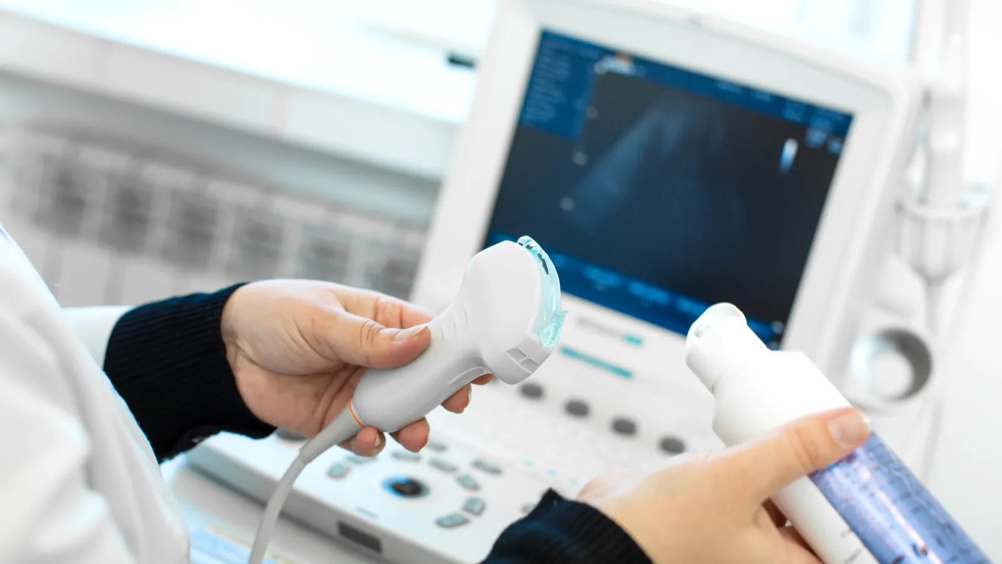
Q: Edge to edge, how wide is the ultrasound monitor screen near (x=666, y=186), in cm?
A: 29.0 cm
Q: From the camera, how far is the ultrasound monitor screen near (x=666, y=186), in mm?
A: 1230 mm
